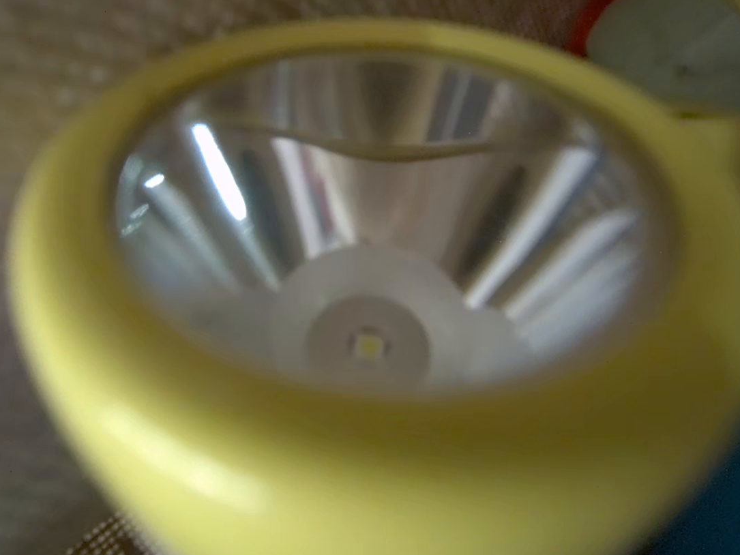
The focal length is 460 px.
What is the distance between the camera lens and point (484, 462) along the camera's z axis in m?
0.068

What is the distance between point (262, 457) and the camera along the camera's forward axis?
0.065 meters

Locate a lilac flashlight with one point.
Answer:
(368, 461)

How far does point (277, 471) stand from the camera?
0.064 metres

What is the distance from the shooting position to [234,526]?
0.064 m

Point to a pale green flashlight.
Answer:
(702, 43)

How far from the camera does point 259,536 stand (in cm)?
6.4
